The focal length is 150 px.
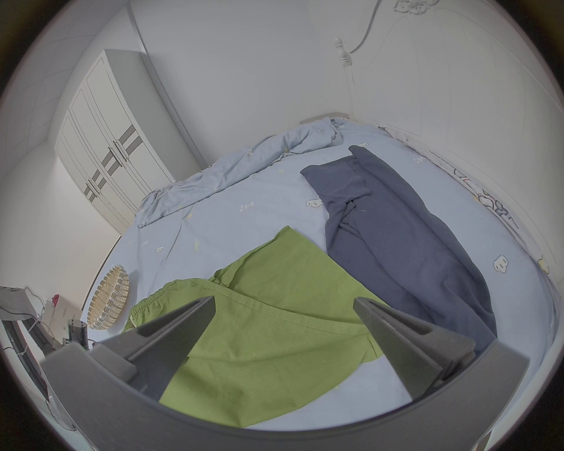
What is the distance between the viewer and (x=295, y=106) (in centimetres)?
122.2

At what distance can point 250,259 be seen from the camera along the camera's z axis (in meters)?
0.32

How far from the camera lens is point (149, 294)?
1.130ft

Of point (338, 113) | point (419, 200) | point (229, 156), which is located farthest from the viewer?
point (338, 113)

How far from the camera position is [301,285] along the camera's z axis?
0.797ft

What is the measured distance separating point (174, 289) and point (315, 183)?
18.18 inches

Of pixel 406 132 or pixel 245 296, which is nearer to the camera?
pixel 245 296

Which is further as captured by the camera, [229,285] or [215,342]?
[229,285]

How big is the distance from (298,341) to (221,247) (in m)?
0.30

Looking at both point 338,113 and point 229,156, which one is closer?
point 229,156

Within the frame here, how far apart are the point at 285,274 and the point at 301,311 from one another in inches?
2.95

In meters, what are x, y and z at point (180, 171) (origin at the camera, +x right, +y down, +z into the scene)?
(-0.952, -0.509, 1.222)

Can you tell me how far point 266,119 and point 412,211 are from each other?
150.9 centimetres

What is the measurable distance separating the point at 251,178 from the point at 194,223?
0.30 m

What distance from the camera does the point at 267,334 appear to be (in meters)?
0.20

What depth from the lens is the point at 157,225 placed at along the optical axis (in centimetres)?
68.6

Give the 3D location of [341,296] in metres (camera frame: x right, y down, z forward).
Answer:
(0.090, 0.106, 0.208)

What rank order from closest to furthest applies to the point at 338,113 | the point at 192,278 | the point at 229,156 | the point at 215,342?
1. the point at 215,342
2. the point at 192,278
3. the point at 229,156
4. the point at 338,113

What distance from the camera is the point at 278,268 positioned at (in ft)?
0.93

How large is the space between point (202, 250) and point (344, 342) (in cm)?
40.4

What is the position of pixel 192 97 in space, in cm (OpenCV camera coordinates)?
(-85.7, -123.7, 105.7)

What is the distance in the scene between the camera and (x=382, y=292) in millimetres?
189

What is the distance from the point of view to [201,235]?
46.0 cm
